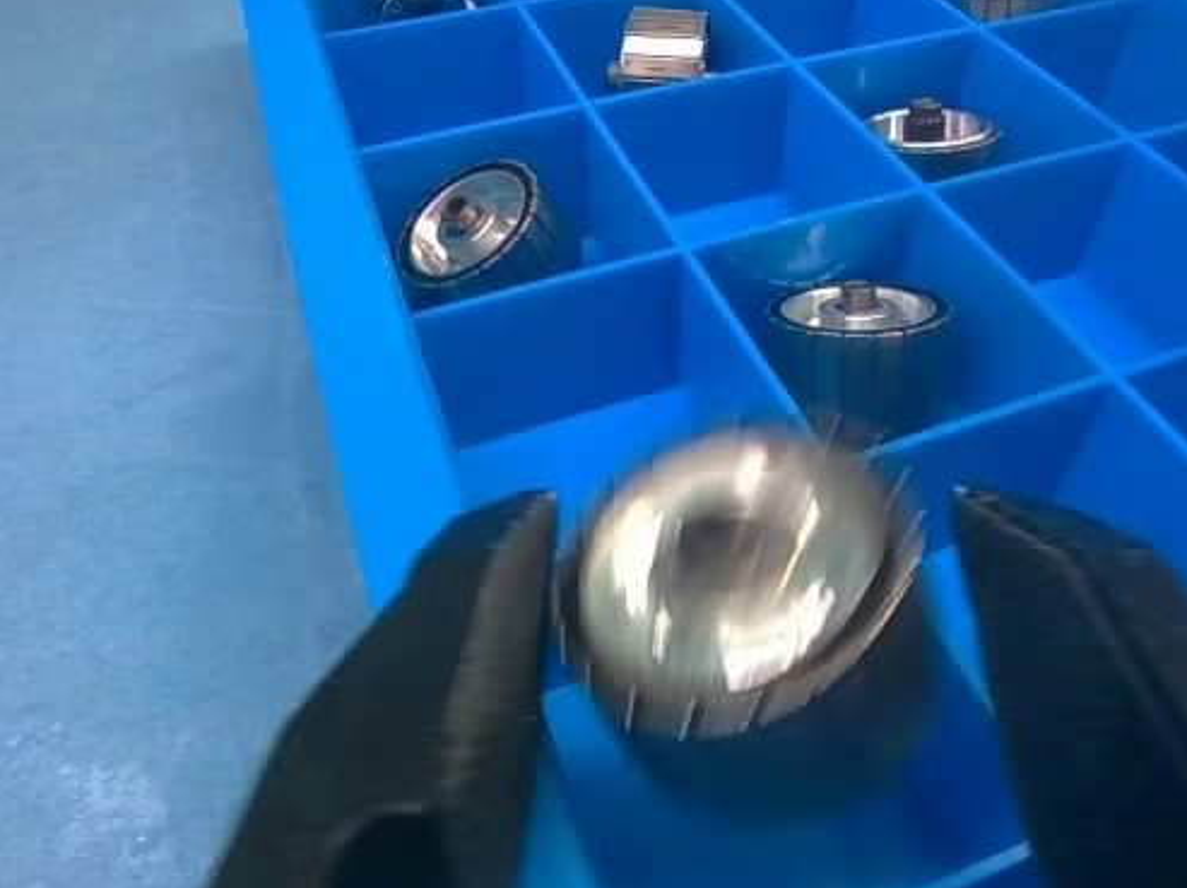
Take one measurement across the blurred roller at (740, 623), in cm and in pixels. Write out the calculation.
Actual size ≈ 3.7 cm
Edge pixels: (557, 623), (923, 623)
Size in the image = 923 - 557 = 366 px
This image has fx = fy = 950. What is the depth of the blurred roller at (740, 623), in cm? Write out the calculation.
Distance from the camera = focal length × actual size / size in the image = 950 × 3.7 / 366 = 9.6 cm
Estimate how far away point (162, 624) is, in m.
0.18
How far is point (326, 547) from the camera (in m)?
0.19
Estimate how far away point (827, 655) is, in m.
0.09
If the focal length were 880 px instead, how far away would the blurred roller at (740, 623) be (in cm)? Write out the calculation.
Distance from the camera = focal length × actual size / size in the image = 880 × 3.7 / 366 = 8.9 cm
